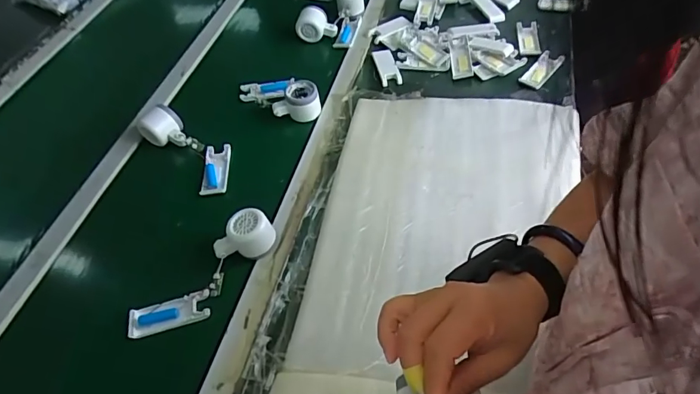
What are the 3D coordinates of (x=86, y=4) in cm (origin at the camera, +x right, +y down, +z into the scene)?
(-65.3, -47.9, 115.8)

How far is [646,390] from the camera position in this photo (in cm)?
24.2

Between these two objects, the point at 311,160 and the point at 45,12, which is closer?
the point at 311,160

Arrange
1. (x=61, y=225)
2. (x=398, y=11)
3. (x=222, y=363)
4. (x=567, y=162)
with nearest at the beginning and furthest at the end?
1. (x=222, y=363)
2. (x=567, y=162)
3. (x=61, y=225)
4. (x=398, y=11)

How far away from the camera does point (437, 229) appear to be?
0.653 metres

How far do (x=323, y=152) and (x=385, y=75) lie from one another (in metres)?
0.217

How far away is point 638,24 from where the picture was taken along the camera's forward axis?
1.096 meters

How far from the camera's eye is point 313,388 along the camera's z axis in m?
0.536

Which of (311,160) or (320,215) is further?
(311,160)

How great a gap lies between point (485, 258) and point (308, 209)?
35.0 cm

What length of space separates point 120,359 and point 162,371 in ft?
0.198

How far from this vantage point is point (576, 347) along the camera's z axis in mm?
290

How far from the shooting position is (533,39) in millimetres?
927

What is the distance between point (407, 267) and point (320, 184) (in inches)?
7.76

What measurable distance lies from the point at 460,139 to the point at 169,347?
528 millimetres

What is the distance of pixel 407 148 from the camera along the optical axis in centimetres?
74.6

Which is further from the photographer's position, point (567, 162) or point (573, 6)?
point (573, 6)

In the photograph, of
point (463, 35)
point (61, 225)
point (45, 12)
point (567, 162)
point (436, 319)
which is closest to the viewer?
point (436, 319)

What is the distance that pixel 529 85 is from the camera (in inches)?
33.03

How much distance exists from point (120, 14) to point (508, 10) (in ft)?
3.340

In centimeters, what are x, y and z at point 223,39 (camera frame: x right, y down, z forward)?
(-27.0, -33.8, 98.4)

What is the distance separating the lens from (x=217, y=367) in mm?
571

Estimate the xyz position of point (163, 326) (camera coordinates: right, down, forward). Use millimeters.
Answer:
(-246, 170, 613)
